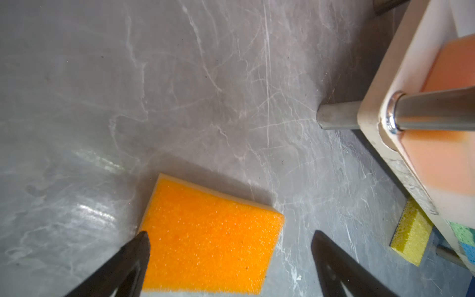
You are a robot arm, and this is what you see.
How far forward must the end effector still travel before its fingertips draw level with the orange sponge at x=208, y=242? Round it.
2 centimetres

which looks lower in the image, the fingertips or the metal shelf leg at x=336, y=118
the fingertips

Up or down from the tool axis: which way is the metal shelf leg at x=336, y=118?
up

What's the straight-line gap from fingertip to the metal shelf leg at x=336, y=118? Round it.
15 centimetres

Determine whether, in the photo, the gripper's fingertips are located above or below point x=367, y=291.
above

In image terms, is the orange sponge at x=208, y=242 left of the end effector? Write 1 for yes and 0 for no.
1

